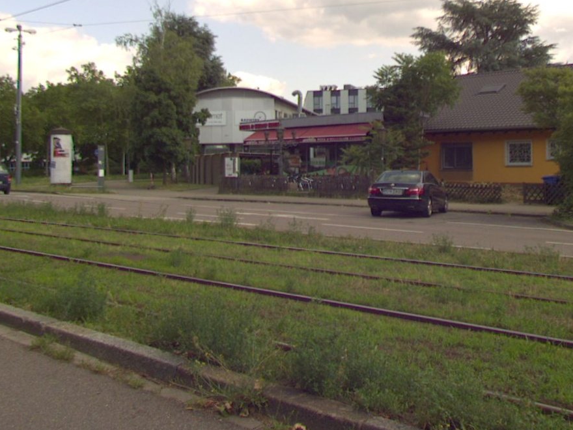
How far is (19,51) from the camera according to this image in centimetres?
4456

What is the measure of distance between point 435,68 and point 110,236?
72.8 feet

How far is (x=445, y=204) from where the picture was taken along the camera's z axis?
73.1 feet

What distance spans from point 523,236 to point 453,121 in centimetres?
2134

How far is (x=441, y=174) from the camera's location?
116 feet

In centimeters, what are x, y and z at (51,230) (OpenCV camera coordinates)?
(-558, 33, 1601)

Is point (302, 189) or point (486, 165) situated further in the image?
point (302, 189)

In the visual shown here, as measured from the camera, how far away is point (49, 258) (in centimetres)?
1055

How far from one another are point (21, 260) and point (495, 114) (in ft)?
92.9

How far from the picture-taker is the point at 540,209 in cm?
2288

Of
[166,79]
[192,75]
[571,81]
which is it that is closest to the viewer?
[571,81]

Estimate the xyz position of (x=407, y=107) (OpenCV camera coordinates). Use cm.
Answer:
(609, -525, 3203)

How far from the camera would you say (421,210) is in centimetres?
1909

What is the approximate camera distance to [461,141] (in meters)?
34.3

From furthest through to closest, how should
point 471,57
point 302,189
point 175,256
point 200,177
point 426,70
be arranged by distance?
point 471,57
point 200,177
point 302,189
point 426,70
point 175,256

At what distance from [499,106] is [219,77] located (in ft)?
148

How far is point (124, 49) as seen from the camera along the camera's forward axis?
4951 cm

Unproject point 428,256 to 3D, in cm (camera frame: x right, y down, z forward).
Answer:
(224, 63, 1020)

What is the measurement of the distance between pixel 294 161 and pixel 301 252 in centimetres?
2838

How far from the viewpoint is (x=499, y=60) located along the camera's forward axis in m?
56.0

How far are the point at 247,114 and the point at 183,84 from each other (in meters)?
24.4

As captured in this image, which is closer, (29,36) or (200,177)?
(29,36)

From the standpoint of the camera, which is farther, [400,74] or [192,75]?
[192,75]
